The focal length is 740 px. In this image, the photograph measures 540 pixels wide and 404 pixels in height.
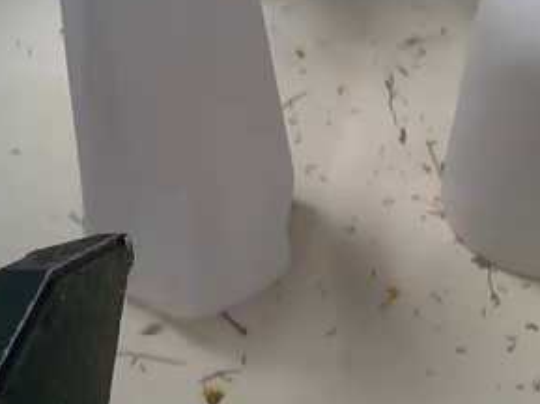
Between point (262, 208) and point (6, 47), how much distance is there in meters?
0.190

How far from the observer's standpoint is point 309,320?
0.263 metres

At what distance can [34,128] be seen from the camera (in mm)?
323

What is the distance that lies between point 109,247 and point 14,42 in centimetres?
30.3

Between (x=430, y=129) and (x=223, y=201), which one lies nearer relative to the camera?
(x=223, y=201)

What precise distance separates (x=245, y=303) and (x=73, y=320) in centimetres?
19.0

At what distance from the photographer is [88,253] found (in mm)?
85

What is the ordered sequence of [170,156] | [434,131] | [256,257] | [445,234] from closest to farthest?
1. [170,156]
2. [256,257]
3. [445,234]
4. [434,131]

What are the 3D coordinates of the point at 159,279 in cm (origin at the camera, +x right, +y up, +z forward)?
(-3.6, -2.5, 24.3)

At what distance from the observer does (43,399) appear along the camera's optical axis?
0.071m

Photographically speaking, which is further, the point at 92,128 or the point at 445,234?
the point at 445,234

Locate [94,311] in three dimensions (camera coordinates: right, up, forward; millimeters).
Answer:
(-20, -13, 86)

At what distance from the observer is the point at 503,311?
26.5 centimetres

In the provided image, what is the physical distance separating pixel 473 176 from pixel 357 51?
0.403 feet

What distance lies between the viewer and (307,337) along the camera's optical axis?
0.848 feet

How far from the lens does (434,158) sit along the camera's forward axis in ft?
1.025

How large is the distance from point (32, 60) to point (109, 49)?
0.182 meters

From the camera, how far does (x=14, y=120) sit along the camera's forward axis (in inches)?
12.86

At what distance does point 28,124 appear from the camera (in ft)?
1.066

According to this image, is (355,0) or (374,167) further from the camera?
(355,0)

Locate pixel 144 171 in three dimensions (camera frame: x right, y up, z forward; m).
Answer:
(-0.035, 0.009, 0.211)

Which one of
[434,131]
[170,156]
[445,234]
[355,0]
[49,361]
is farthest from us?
[355,0]

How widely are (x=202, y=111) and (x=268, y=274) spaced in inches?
2.92
